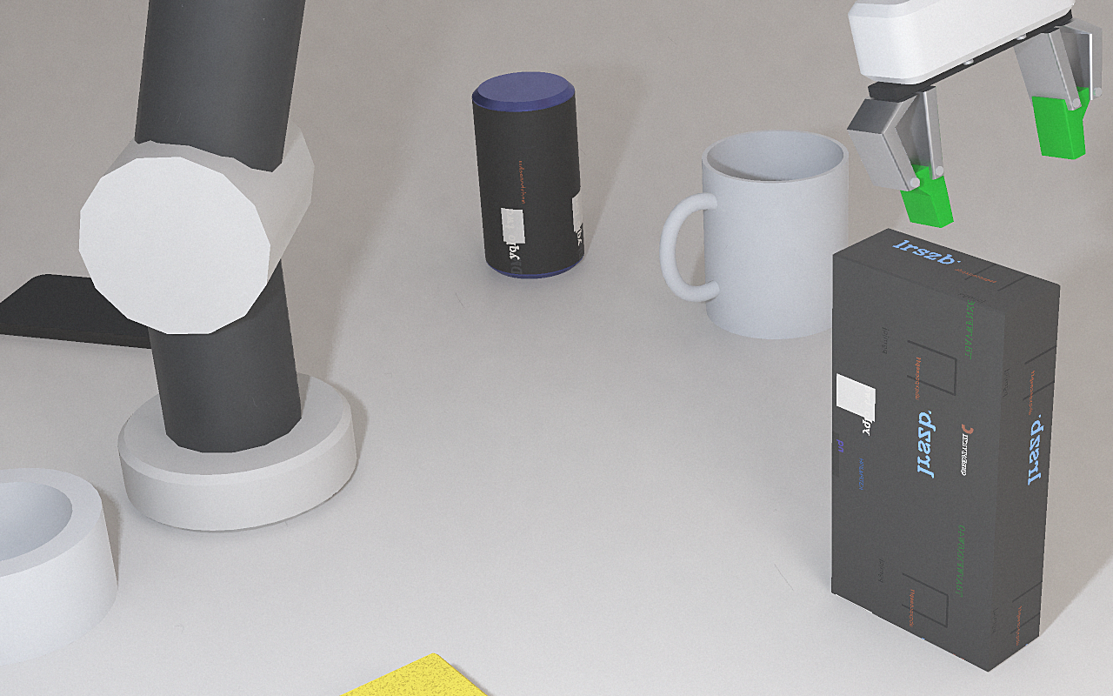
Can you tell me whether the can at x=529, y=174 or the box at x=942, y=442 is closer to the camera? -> Looks like the box.
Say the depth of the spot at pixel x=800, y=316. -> 1172 mm or so.
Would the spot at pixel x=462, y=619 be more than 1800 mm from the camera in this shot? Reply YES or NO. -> NO
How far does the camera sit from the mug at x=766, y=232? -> It's 1147 mm away.
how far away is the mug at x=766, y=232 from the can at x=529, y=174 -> ~174 mm
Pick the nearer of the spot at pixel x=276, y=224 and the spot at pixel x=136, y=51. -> It looks like the spot at pixel x=276, y=224 is nearer.
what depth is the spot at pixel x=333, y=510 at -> 1031 mm, roughly.
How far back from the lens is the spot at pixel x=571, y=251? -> That's 1276 mm.
